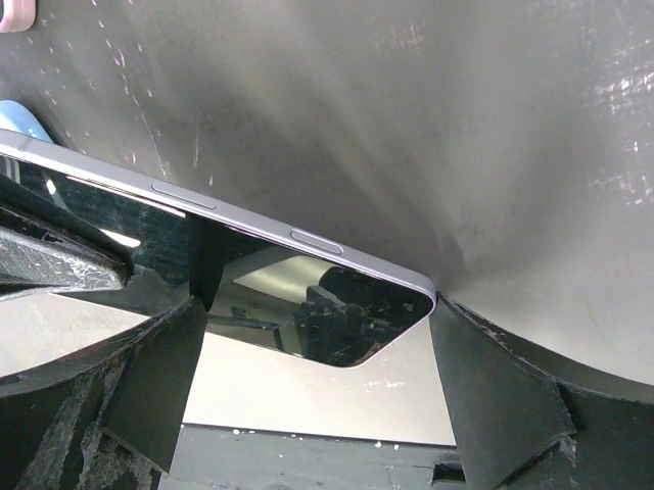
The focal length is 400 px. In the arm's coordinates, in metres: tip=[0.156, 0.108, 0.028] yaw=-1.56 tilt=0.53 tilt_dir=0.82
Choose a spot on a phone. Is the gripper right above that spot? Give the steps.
Phone: pixel (300, 295)
Going straight down, the gripper lands at: (316, 302)
Error right in the image: about -0.001 m
Error up in the image: about 0.010 m
Image right, in the arm's axes = (cos(yaw), sin(yaw)) = (cos(-1.56), sin(-1.56)) = (0.011, -1.000)
Image up, in the arm's axes = (-sin(yaw), cos(yaw)) = (1.000, 0.011)
Move = error right * image right + error up * image up = -0.001 * (0.011, -1.000) + 0.010 * (1.000, 0.011) = (0.010, 0.001) m
Target = tip + move = (0.156, 0.108) + (0.010, 0.001) = (0.166, 0.109) m
Distance to move = sqrt(0.010^2 + 0.001^2) = 0.010 m
Lined up (within 0.02 m)? 0.010 < 0.02, so yes
